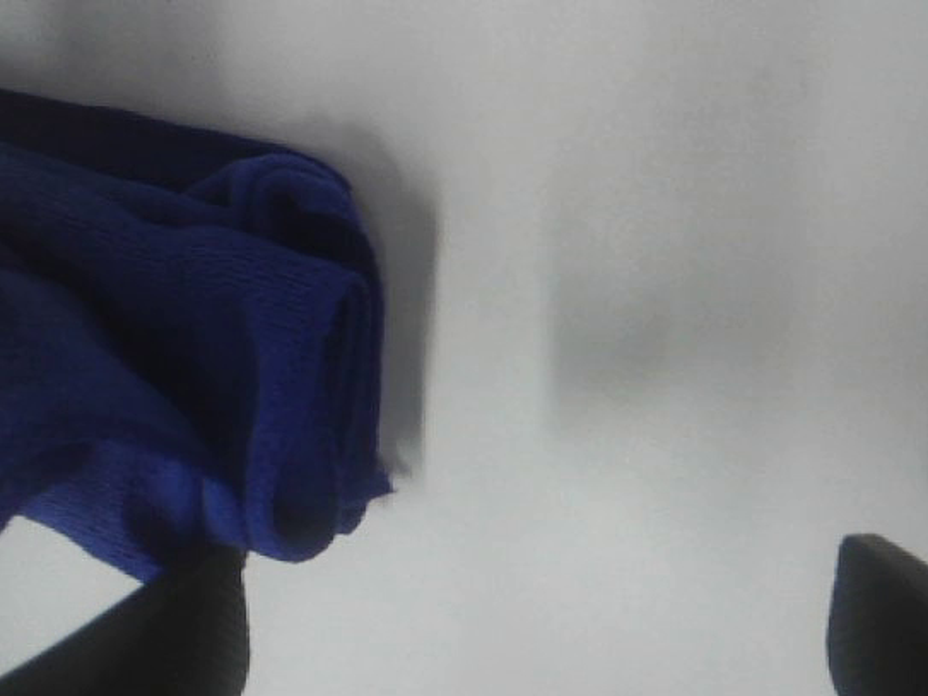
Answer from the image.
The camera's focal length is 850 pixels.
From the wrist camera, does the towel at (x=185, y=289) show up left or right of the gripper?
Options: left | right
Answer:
left
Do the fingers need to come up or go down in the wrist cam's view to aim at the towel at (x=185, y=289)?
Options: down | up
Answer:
up
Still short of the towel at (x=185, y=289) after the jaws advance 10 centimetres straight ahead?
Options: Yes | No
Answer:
No
